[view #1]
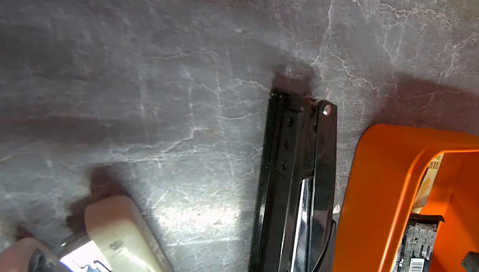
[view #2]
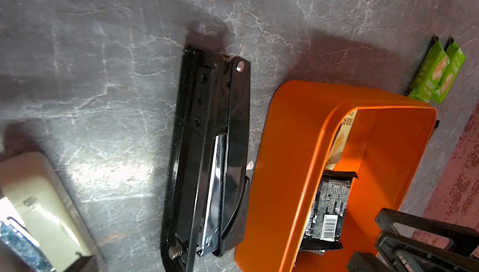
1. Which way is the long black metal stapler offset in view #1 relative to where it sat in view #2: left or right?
right
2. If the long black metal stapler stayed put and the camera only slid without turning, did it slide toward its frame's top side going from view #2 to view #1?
yes
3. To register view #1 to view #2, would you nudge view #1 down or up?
up
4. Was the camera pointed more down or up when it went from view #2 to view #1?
up
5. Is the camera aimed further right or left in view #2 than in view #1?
right
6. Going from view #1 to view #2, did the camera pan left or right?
right
